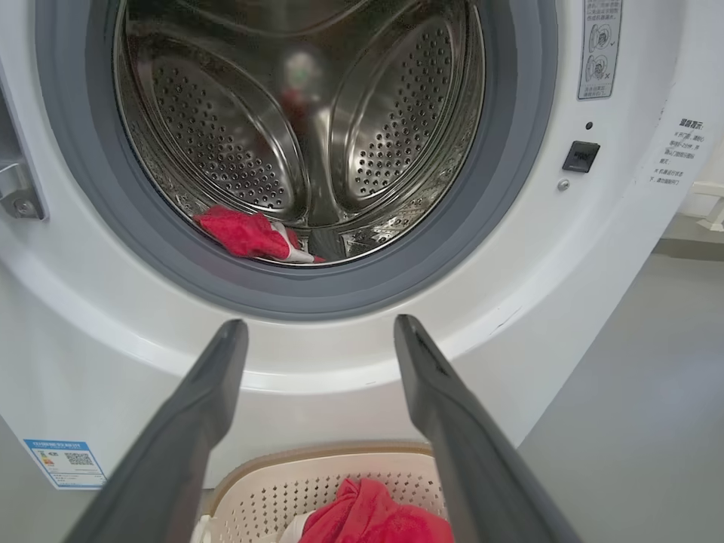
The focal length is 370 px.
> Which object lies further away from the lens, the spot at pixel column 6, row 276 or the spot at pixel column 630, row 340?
spot at pixel column 630, row 340
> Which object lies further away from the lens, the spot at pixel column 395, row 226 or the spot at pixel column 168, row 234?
spot at pixel column 395, row 226
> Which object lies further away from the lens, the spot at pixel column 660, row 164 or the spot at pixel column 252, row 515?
spot at pixel column 252, row 515
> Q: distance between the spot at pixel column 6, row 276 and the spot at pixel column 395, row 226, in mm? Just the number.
307
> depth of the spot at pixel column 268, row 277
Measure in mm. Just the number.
322
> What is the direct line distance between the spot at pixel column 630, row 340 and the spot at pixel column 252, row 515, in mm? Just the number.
847
